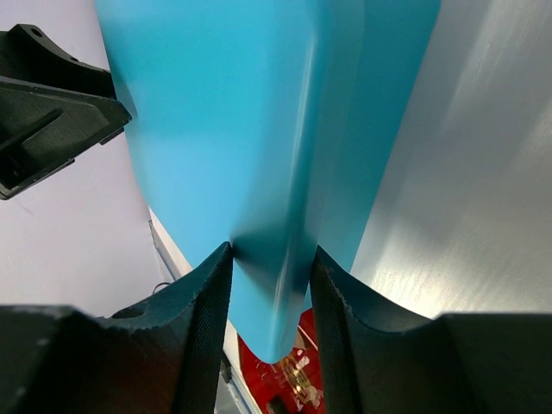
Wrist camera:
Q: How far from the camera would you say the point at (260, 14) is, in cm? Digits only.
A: 7.9
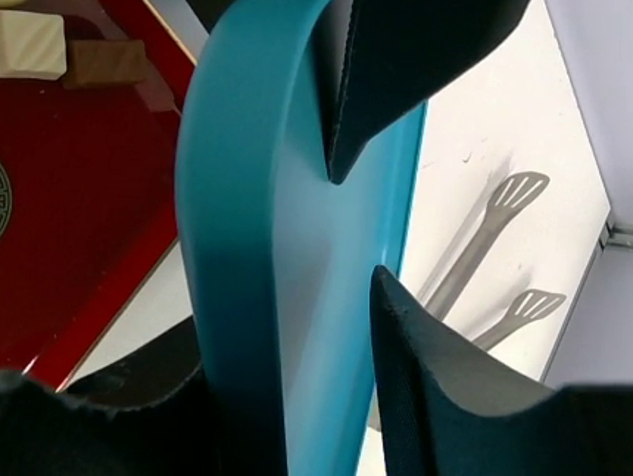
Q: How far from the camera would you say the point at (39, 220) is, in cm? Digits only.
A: 25.1
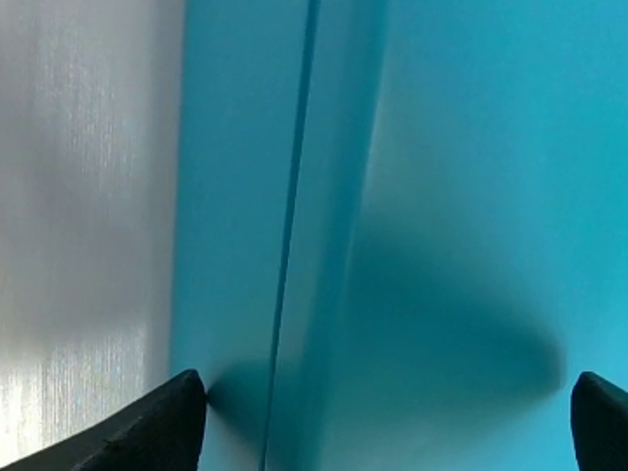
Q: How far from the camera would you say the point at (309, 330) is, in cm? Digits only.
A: 11.2
